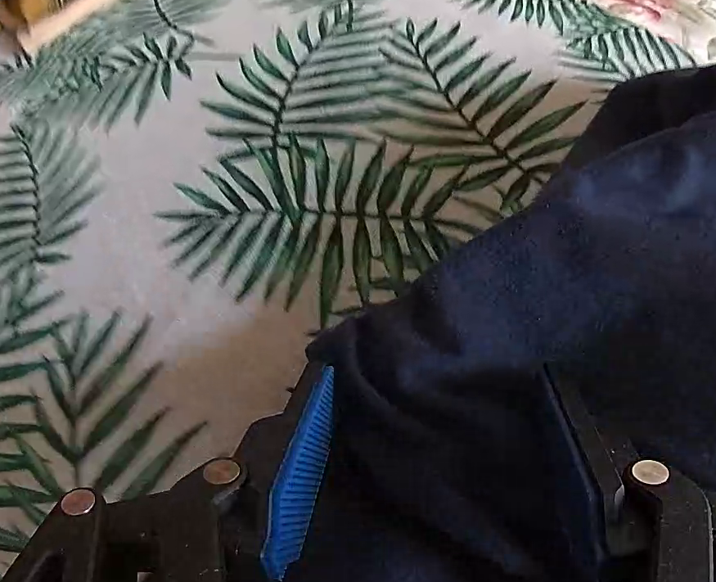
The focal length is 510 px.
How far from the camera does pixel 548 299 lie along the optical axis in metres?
0.12

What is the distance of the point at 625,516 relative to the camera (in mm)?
66

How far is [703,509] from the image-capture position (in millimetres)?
59

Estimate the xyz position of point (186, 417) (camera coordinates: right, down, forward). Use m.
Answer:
(-0.049, 0.036, 0.135)

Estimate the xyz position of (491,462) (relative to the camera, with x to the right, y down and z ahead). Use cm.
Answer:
(2.9, 3.9, 10.6)

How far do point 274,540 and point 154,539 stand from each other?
0.83 inches

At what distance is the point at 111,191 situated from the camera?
0.571 feet

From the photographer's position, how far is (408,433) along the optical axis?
11.3 centimetres

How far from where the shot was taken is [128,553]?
72 millimetres

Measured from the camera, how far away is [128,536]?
72mm

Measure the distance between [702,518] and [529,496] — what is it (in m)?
0.05

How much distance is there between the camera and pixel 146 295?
0.15 metres

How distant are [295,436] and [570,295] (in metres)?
0.07

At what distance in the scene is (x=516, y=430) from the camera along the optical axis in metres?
0.11

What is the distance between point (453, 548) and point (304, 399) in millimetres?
49

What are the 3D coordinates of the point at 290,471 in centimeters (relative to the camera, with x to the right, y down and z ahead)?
(-1.3, 3.2, 8.5)
